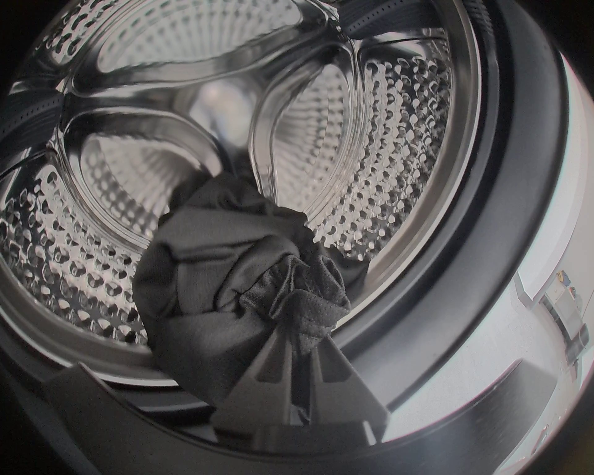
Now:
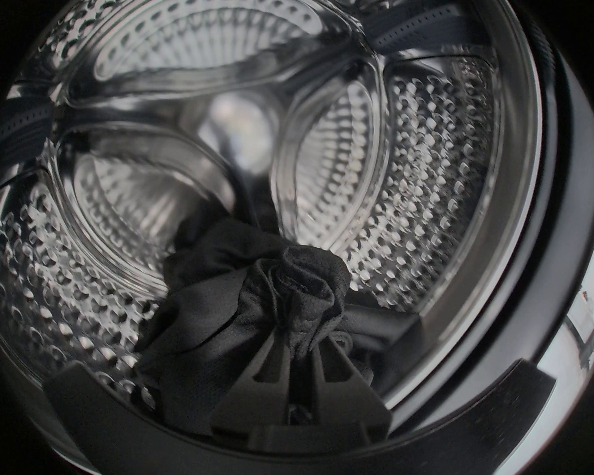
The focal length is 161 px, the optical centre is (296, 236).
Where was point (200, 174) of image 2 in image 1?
[192, 147]
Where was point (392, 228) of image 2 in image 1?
[362, 196]
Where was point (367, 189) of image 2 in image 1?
[342, 161]
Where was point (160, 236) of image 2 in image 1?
[156, 202]
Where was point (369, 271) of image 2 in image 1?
[341, 233]
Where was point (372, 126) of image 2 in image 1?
[347, 104]
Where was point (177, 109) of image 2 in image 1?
[171, 95]
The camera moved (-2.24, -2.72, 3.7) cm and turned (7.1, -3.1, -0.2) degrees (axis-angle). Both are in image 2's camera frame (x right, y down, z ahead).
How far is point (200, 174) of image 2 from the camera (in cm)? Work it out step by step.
Same point in image 1: (192, 147)
Lens distortion: too large to triangulate
Depth: about 13.7 cm
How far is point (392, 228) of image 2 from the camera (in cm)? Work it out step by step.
Same point in image 1: (362, 196)
Lens distortion: too large to triangulate
Depth: about 24.8 cm
